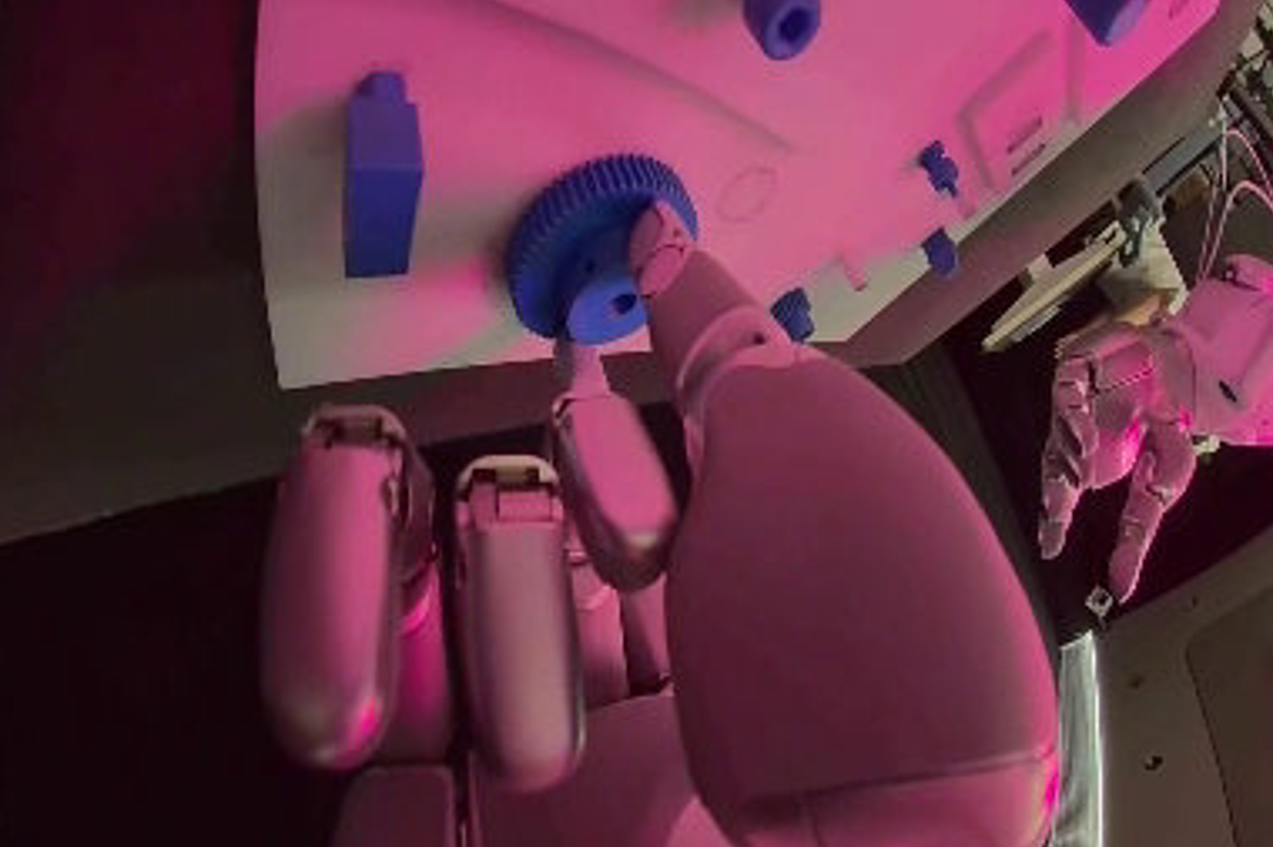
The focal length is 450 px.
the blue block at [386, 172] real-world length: 3 cm.
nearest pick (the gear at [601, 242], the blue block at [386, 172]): The blue block.
